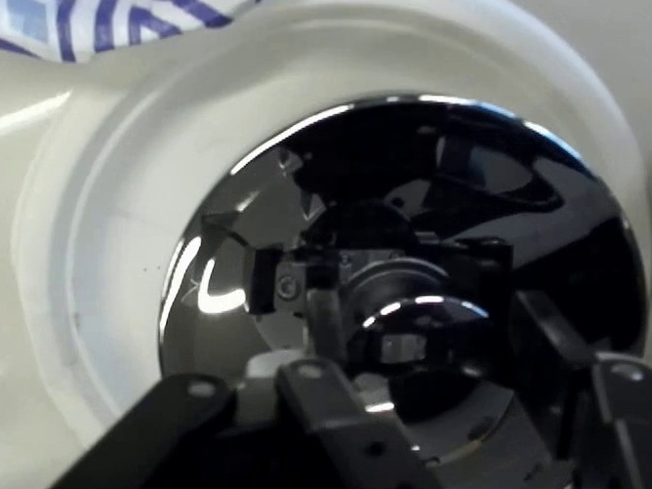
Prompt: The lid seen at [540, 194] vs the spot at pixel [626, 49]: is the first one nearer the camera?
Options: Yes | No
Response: Yes

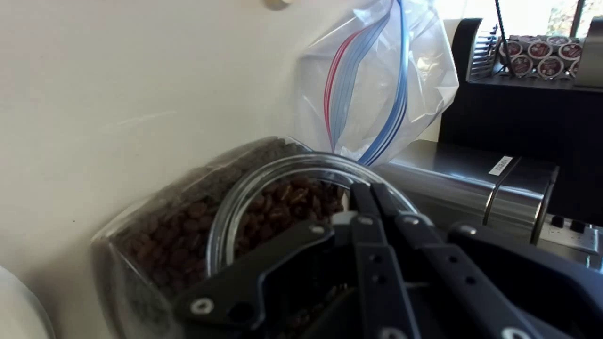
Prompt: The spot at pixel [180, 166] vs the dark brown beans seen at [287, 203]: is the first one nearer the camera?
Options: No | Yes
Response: No

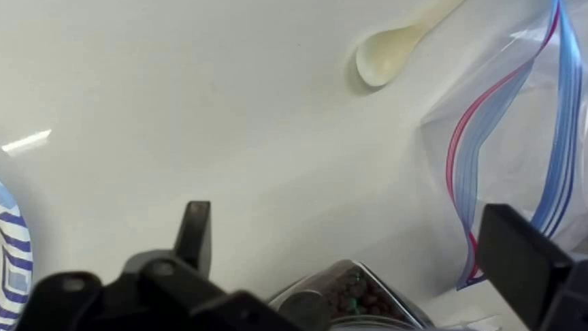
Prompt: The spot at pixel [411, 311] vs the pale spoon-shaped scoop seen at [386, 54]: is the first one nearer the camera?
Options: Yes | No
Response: Yes

